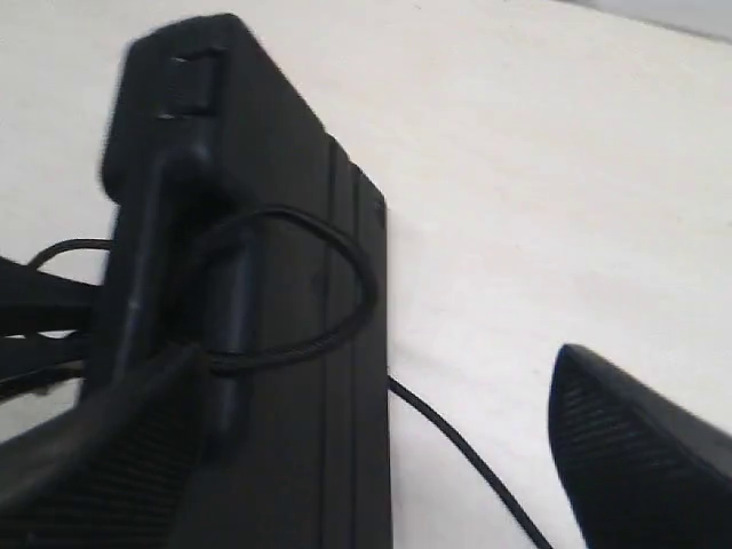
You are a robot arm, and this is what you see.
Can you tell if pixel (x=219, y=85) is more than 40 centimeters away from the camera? nope
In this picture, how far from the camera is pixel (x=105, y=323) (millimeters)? 171 millimeters
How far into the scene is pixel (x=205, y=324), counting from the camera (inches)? 8 inches
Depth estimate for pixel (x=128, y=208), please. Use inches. 7 inches
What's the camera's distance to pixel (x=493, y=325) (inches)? 16 inches
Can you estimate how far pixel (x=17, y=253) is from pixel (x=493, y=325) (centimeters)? 36 centimeters
